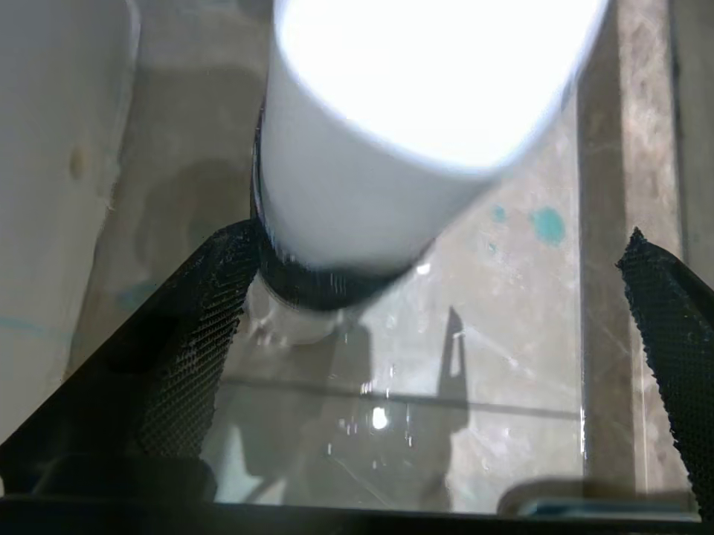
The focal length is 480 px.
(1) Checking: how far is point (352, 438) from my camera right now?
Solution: ~27.8cm
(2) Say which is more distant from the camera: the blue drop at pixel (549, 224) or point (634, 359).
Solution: the blue drop at pixel (549, 224)
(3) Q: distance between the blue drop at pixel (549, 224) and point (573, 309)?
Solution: ~6.4cm
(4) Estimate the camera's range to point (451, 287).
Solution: ~31.4cm
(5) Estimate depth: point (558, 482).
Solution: ~29.4cm
